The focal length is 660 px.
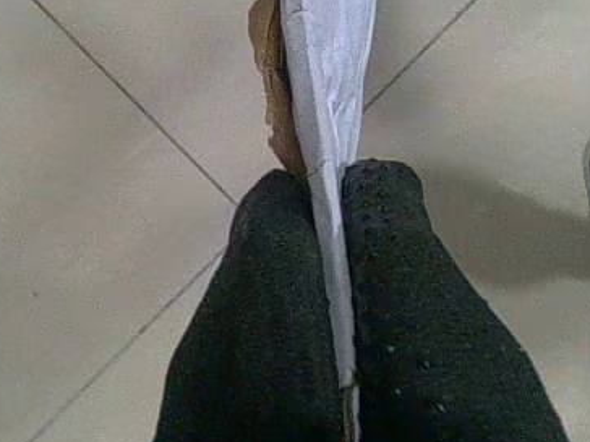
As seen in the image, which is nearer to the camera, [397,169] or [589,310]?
[397,169]

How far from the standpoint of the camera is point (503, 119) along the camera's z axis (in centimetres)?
63.4

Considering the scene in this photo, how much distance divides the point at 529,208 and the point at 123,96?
0.412 metres

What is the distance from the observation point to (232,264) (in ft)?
0.240

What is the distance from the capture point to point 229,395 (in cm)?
6.1

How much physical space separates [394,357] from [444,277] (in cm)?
1.1

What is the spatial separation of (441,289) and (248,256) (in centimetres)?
2.1

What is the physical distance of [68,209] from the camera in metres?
0.662

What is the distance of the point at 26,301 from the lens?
67.3 centimetres

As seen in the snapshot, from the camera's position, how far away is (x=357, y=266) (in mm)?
72

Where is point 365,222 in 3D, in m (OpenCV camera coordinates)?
(0.008, 0.000, 0.075)

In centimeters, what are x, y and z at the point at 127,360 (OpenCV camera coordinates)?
(-17.1, 14.1, 67.9)

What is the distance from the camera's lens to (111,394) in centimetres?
68.3

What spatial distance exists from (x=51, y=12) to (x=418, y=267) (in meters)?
0.668

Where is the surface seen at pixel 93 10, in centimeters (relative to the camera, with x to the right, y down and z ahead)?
(-20.5, -21.3, 64.1)

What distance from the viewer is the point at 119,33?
642mm

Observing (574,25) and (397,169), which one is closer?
(397,169)

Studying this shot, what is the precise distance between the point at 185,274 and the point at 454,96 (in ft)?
1.041

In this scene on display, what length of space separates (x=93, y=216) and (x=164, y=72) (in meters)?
0.163

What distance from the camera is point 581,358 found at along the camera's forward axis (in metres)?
0.650

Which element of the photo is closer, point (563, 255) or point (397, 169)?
point (397, 169)
